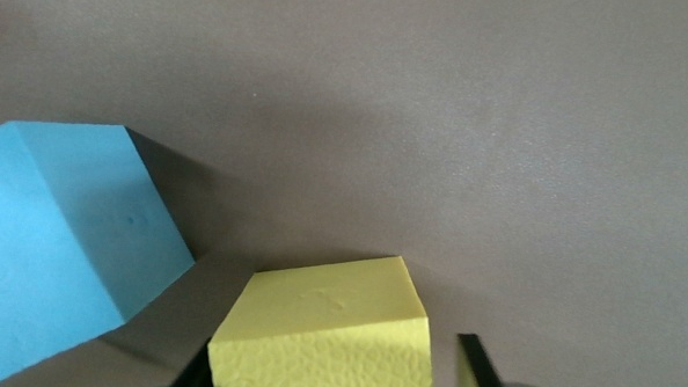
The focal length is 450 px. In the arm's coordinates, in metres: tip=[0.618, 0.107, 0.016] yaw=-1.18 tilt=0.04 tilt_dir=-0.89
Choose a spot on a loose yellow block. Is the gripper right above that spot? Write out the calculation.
Loose yellow block: at (326, 371)
Spot straight below the gripper: (343, 349)
Offset right in the image ≈ -0.003 m
Offset up in the image ≈ 0.013 m (measured in the arm's xy plane; from this camera angle, the point appears below the landing spot)
Image right, in the arm's axes = (cos(yaw), sin(yaw)) = (cos(-1.18), sin(-1.18)) = (0.381, -0.925)
Image up, in the arm's axes = (-sin(yaw), cos(yaw)) = (0.925, 0.381)
Move = offset right × image right + offset up × image up = -0.003 × (0.381, -0.925) + 0.013 × (0.925, 0.381) = (0.011, 0.008) m
Goal = tip + move = (0.618, 0.107) + (0.011, 0.008) = (0.629, 0.115) m
Distance to move = √(0.011² + 0.008²) = 0.014 m
Lined up (within 0.02 m)? 0.014 < 0.02, so yes
